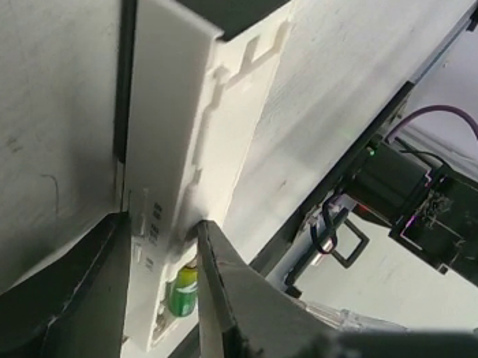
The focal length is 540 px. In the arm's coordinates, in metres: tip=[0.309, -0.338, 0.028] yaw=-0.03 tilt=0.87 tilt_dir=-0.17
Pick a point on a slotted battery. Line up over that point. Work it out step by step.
Slotted battery: pixel (182, 291)
Spot straight below the gripper: (160, 229)
Error right in the picture ≈ -0.001 m
Error up in the picture ≈ -0.032 m
Picture right, in the arm's axes = (cos(yaw), sin(yaw)) = (cos(-0.03), sin(-0.03)) = (1.000, -0.030)
Picture up, in the arm's axes = (-sin(yaw), cos(yaw)) = (0.030, 1.000)
Move = error right × picture right + error up × picture up = -0.001 × (1.000, -0.030) + (-0.032) × (0.030, 1.000) = (-0.002, -0.032) m
New position = tip + move = (0.309, -0.338) + (-0.002, -0.032) = (0.307, -0.370) m
Length of the move = √((-0.002)² + (-0.032)²) = 0.032 m
Lined up to begin with (within 0.02 m)? 0.032 ≥ 0.02, so no
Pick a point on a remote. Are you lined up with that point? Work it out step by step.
Remote: pixel (189, 105)
Spot straight below the gripper: (160, 229)
Error right in the picture ≈ 0.003 m
Error up in the picture ≈ 0.054 m
Picture right, in the arm's axes = (cos(yaw), sin(yaw)) = (cos(-0.03), sin(-0.03)) = (1.000, -0.030)
Picture up, in the arm's axes = (-sin(yaw), cos(yaw)) = (0.030, 1.000)
Move = error right × picture right + error up × picture up = 0.003 × (1.000, -0.030) + 0.054 × (0.030, 1.000) = (0.005, 0.054) m
New position = tip + move = (0.309, -0.338) + (0.005, 0.054) = (0.314, -0.284) m
Length of the move = √(0.005² + 0.054²) = 0.054 m
Lined up (within 0.02 m)? 0.054 ≥ 0.02, so no
